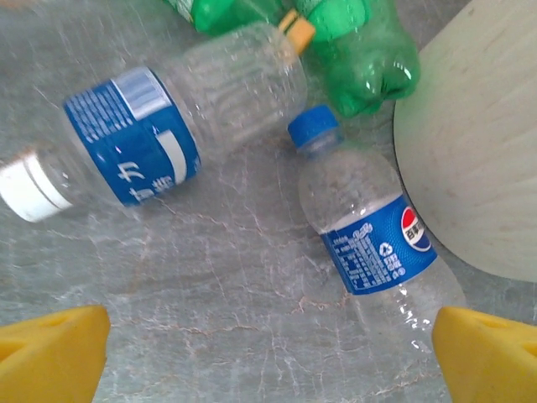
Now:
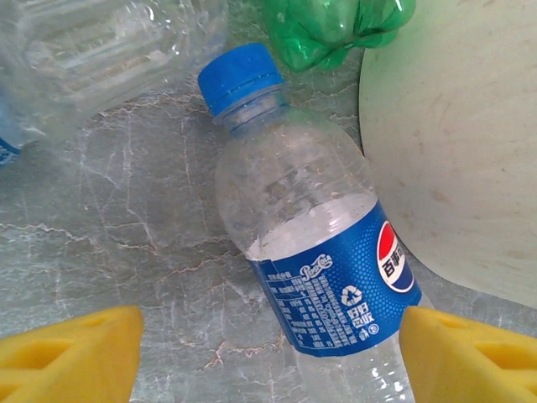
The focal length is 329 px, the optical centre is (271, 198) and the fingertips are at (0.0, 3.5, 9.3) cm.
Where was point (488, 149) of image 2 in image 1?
[473, 157]
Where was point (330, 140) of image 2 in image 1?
[369, 158]
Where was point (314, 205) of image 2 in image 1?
[359, 196]
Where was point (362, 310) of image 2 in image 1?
[393, 258]
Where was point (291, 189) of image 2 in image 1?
[345, 187]
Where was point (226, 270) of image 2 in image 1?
[304, 248]
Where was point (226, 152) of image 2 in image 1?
[305, 168]
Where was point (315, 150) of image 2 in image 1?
[360, 164]
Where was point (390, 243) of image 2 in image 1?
[411, 220]
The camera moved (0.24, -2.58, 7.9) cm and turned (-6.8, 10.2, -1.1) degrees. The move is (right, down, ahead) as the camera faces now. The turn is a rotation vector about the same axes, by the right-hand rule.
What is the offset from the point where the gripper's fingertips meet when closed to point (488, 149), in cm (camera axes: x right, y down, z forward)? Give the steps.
In image 1: (473, 157)
Lens distortion: small
With the camera's turn undone = (473, 157) rotated by (6.8, -10.2, 1.1) degrees = (404, 125)
Shift in x = 404 − 488 = -84 px
Pixels from centre = 404 − 271 = 133 px
Depth = (focal length × move right − pixels from centre × move ahead) ÷ shift = (329 × 0.24 − 133 × 7.9) ÷ (-84) = (78.96 − 1050.7) ÷ (-84) = -971.74 ÷ (-84) = 11.6 cm
Right of the camera = (x − centre x) × depth ÷ focal length = (488 − 271) × 11.6 ÷ 329 = 7.7 cm
Down from the camera = (y − centre y) × depth ÷ focal length = (149 − 198) × 11.6 ÷ 329 = -1.7 cm
Offset = (right, down, depth) − fingertips = (7.7, -1.7, 11.6) − (0.0, 3.5, 9.3) = (7.7, -5.2, 2.3) cm
If I closed now, would that point be between the fingertips? no
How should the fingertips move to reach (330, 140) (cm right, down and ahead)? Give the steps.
In image 1: (369, 158)
Lens distortion: small, but the parallax is too slight for a reliable depth
Estimated depth ≈ 12.6 cm
Right of the camera = (x − centre x) × depth ÷ focal length = (330 − 271) × 12.6 ÷ 329 = 2.3 cm
Down from the camera = (y − centre y) × depth ÷ focal length = (140 − 198) × 12.6 ÷ 329 = -2.2 cm
Offset = (right, down, depth) − fingertips = (2.3, -2.2, 12.6) − (0.0, 3.5, 9.3) = (2.3, -5.7, 3.3) cm
If I closed now, would that point be between the fingertips? no
